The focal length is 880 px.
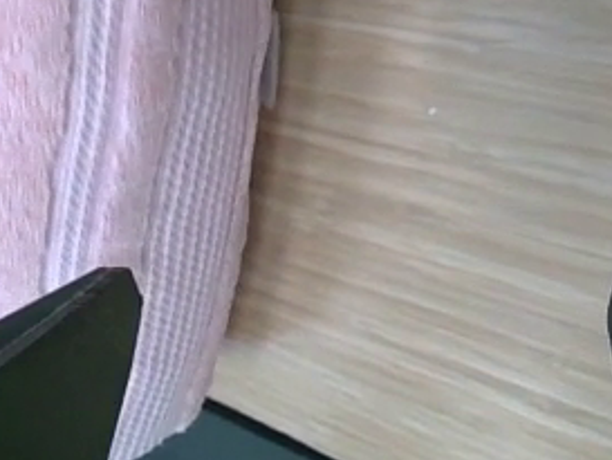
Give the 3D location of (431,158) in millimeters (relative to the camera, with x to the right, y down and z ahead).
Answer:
(33, -19, 227)

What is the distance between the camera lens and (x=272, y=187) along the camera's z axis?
27.3 centimetres

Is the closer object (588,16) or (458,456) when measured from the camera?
(588,16)

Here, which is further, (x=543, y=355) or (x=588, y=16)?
(x=543, y=355)

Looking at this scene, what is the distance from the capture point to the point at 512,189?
0.706ft

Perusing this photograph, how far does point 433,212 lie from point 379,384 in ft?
0.246

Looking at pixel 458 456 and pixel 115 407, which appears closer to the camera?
pixel 115 407

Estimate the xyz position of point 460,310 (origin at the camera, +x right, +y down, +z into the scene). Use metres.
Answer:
(0.044, 0.023, 0.246)

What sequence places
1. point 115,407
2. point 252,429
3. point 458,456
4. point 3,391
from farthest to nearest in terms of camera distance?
point 252,429 → point 458,456 → point 115,407 → point 3,391

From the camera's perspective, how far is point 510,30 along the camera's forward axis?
19.4 centimetres

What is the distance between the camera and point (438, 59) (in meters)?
0.211

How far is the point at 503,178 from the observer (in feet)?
0.706

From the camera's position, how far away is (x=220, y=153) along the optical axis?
0.226m

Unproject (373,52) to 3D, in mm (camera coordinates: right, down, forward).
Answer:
(17, -46, 223)

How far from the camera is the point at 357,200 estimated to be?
25.2cm

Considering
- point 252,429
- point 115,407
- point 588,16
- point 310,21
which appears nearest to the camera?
point 115,407

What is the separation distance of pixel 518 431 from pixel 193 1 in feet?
0.501

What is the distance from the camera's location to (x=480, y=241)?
0.752 ft

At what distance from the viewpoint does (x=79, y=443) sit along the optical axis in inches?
5.00

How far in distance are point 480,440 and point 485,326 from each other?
0.044 metres

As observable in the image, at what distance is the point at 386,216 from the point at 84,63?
0.315ft

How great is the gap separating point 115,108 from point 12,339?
0.316 feet

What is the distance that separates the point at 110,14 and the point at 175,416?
0.467 feet
